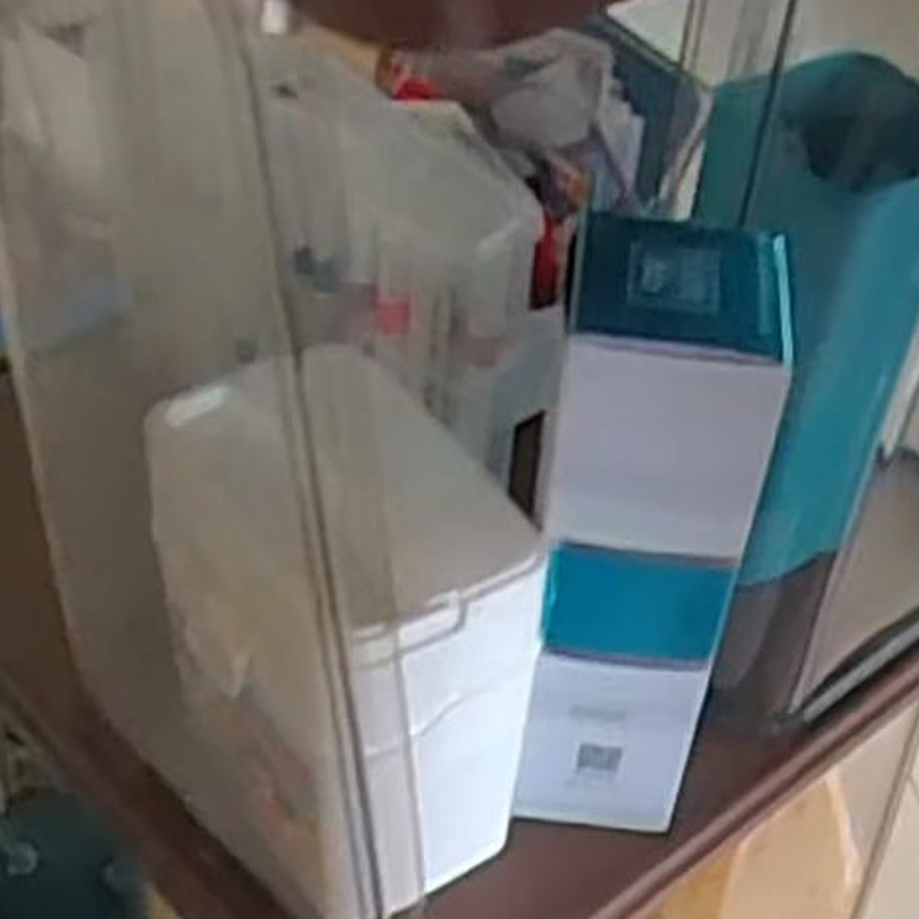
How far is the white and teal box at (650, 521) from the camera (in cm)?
42.9
